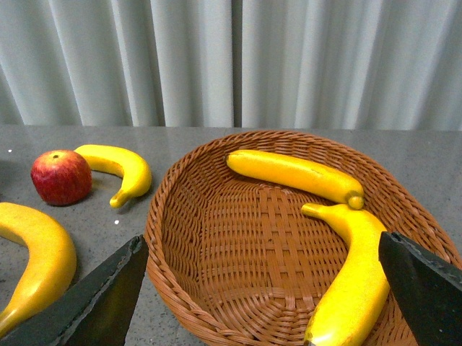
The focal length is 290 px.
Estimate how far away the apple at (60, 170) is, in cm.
38.8
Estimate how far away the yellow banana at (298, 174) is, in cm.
36.9
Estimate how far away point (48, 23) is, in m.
0.569
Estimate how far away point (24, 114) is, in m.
0.631
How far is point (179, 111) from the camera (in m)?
0.633
